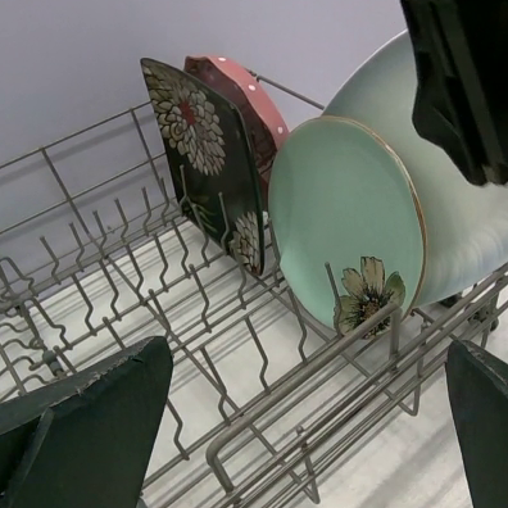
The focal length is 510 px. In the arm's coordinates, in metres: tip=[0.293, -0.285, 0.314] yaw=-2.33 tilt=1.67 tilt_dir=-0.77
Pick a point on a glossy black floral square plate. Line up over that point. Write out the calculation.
Glossy black floral square plate: at (209, 154)
Going straight down, the gripper lands: below the picture
Gap right in the picture: about -0.128 m
Gap up in the picture: about 0.375 m
Picture right, in the arm's axes = (cos(yaw), sin(yaw)) = (cos(-2.33), sin(-2.33)) = (-0.688, -0.725)
Picture up, in the arm's axes = (-sin(yaw), cos(yaw)) = (0.725, -0.688)
Move = gap right * picture right + gap up * picture up = -0.128 * (-0.688, -0.725) + 0.375 * (0.725, -0.688) = (0.360, -0.165) m
Target = tip + move = (0.293, -0.285) + (0.360, -0.165) = (0.653, -0.450) m
Distance to move = sqrt(0.360^2 + (-0.165)^2) = 0.396 m
Lined up to begin with (within 0.02 m)? 0.396 >= 0.02, so no
